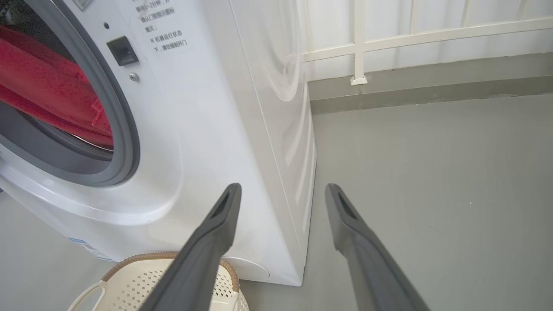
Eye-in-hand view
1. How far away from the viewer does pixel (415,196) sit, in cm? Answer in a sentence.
Pixel (415,196) appears at a camera distance of 57.1 centimeters.
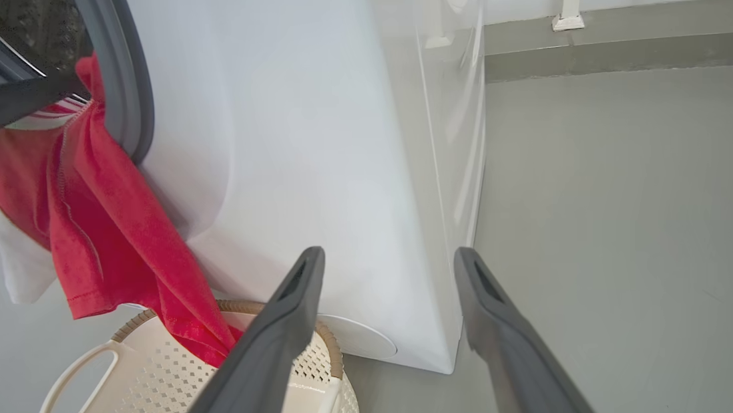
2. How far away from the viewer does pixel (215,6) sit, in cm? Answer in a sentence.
Pixel (215,6) appears at a camera distance of 14.1 centimeters.
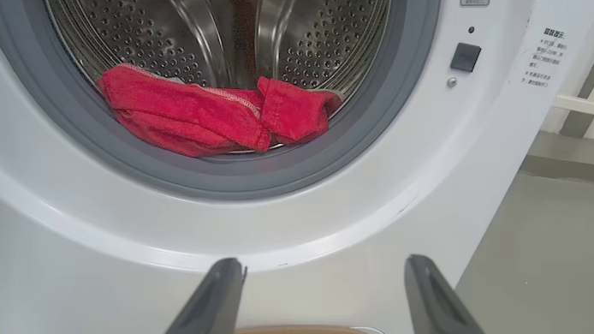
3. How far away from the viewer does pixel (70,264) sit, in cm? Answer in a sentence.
Pixel (70,264) appears at a camera distance of 42.0 centimeters.
